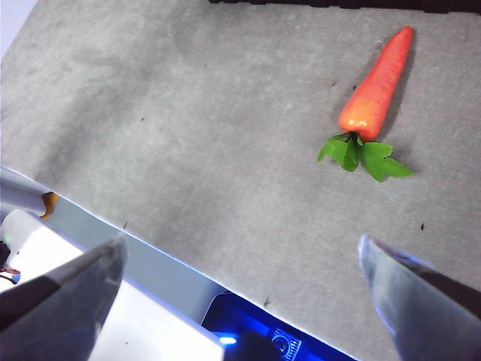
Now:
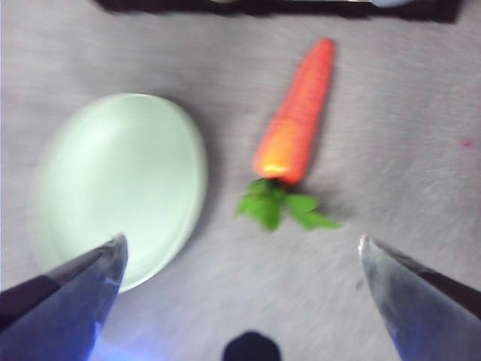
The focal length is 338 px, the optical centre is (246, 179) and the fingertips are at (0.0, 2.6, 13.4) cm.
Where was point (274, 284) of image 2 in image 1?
[344, 222]
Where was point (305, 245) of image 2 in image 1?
[376, 193]
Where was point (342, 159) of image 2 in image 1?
[414, 125]
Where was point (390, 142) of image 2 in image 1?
[460, 113]
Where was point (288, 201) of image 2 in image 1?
[367, 150]
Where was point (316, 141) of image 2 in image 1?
[391, 110]
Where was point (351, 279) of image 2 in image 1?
[414, 222]
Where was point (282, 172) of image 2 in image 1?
[362, 127]
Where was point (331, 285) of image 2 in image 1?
[397, 226]
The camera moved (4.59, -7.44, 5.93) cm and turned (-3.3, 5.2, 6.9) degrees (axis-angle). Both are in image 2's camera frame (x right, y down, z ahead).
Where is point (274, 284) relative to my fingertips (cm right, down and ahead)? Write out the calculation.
Same point in image 1: (344, 222)
Lens distortion: small
Without the rotation = (344, 222) rotated by (3.3, -5.2, -6.9) degrees = (314, 192)
Shift in y = 192 - 284 = -92 px
Pixels from centre = 192 - 179 = 13 px
Depth = (focal length · move down - pixels from centre · move ahead) / shift = (338 · (-7.44) - 13 · 5.93) / (-92) = (-2514.72 - 77.09) / (-92) = -2591.81 / (-92) = 28.2 cm
Right of the camera = (x - centre x) · depth / focal length = (274 - 246) · 28.2 / 338 = 2.3 cm
Down from the camera = (y - centre y) · depth / focal length = (284 - 179) · 28.2 / 338 = 8.8 cm
Offset = (right, down, depth) - fingertips = (2.3, 8.8, 28.2) - (0.0, 2.6, 13.4) = (2.3, 6.2, 14.8) cm
Between the fingers? no
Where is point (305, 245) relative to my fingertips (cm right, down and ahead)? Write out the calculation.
Same point in image 1: (376, 193)
Lens distortion: small
Without the rotation = (376, 193) rotated by (3.3, -5.2, -6.9) degrees = (342, 160)
Shift in y = 160 - 245 = -85 px
Pixels from centre = 160 - 179 = -19 px
Depth = (focal length · move down - pixels from centre · move ahead) / shift = (338 · (-7.44) - (-19) · 5.93) / (-85) = (-2514.72 - (-112.67)) / (-85) = -2402.05 / (-85) = 28.3 cm
Right of the camera = (x - centre x) · depth / focal length = (305 - 246) · 28.3 / 338 = 4.9 cm
Down from the camera = (y - centre y) · depth / focal length = (245 - 179) · 28.3 / 338 = 5.5 cm
Offset = (right, down, depth) - fingertips = (4.9, 5.5, 28.3) - (0.0, 2.6, 13.4) = (4.9, 2.9, 14.9) cm
Between the fingers? no
